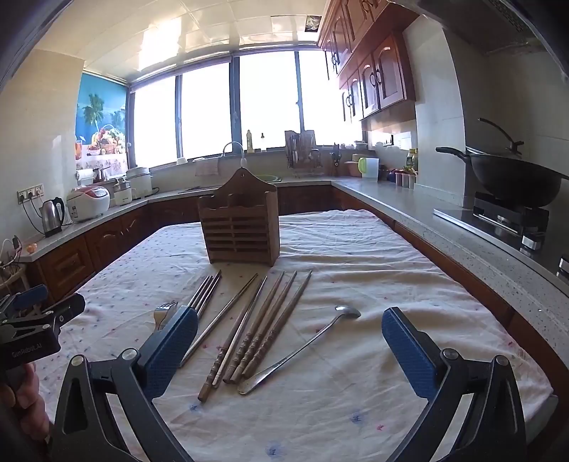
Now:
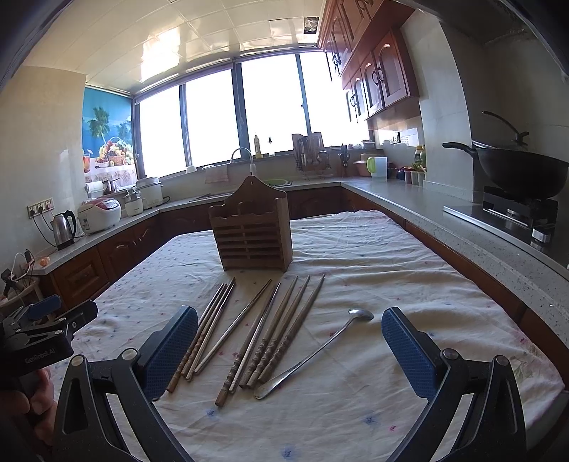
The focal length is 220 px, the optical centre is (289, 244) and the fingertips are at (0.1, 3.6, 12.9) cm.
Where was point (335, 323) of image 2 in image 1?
[321, 319]
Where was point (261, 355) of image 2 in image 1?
[246, 349]
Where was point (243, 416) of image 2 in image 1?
[226, 411]
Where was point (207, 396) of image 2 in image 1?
[190, 390]
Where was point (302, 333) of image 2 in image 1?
[288, 329]
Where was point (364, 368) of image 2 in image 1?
[351, 365]
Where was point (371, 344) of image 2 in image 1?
[358, 342]
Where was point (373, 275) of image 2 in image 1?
[360, 273]
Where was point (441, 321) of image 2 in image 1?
[428, 322]
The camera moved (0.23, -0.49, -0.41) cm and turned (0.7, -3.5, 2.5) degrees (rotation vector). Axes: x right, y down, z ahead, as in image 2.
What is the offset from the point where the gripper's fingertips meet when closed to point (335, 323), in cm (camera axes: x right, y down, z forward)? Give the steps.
Same point in image 1: (321, 319)
Lens distortion: small
With the camera's turn undone = (321, 319) rotated by (-0.7, 3.5, -2.5) degrees = (338, 321)
Disparity in x = 338 - 335 = 3 px, too small to triangulate
Estimated depth ≈ 26.1 cm
Right of the camera ≈ 5.8 cm
Down from the camera ≈ 10.0 cm
From the fingertips = (right, down, depth) - fingertips = (5.8, 10.0, 26.1) - (0.1, 3.6, 12.9) = (5.7, 6.4, 13.2) cm
Would the fingertips close on that exact spot? no
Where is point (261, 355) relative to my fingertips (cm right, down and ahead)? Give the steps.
Same point in image 1: (246, 349)
Lens distortion: too large to triangulate
Estimated depth ≈ 22.2 cm
Right of the camera ≈ -3.0 cm
Down from the camera ≈ 12.5 cm
From the fingertips = (right, down, depth) - fingertips = (-3.0, 12.5, 22.2) - (0.1, 3.6, 12.9) = (-3.1, 8.9, 9.3) cm
Would the fingertips close on that exact spot? no
